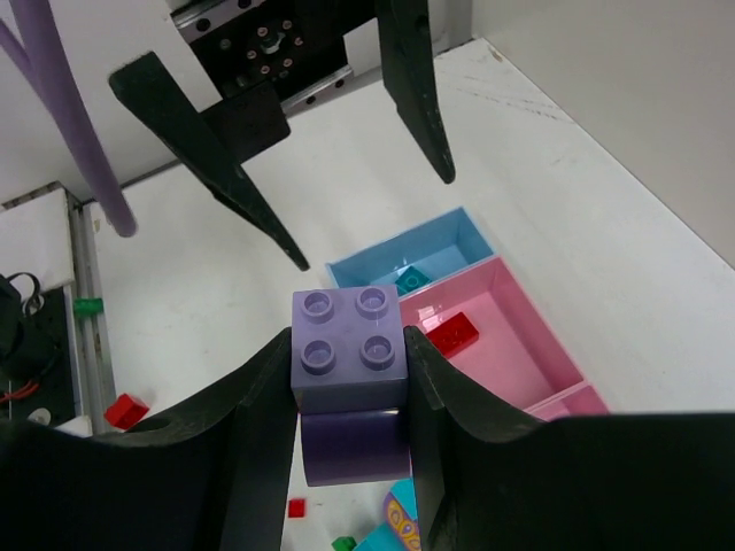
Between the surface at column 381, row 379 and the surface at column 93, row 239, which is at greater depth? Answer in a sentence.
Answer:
It's the surface at column 93, row 239.
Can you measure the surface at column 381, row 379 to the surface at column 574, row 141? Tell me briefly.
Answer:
Estimated: 616 mm.
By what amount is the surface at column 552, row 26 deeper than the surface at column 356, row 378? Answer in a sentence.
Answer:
It's 482 mm farther away.
